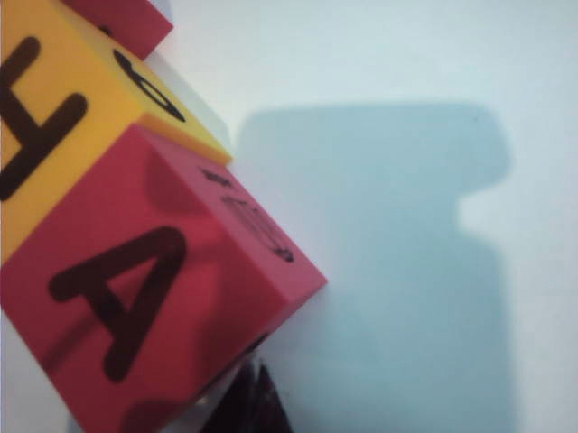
Operator: Please report the distance between the lens and the yellow block at column 53, row 118. (in inches) Reply in plain English.
Robot: It's 3.6 in away.
Operator: is point column 339, row 133 behind point column 147, row 171 depth-wise
Write 1 for yes and 0 for no.
Robot: 1
Operator: Measure the straight-line distance from the pink block at column 135, row 298 to the yellow block at column 53, row 118. (in inches) Reply in plain English.
Robot: roughly 1.7 in
Operator: Length of the straight line joining point column 350, row 363 and point column 310, row 14 (inches)? Reply in plain English.
Robot: The distance is about 4.3 in.
Operator: Depth-wise, which is further back, point column 525, row 208 or the pink block at column 135, row 298? Reply in plain English.
Robot: Farther: point column 525, row 208
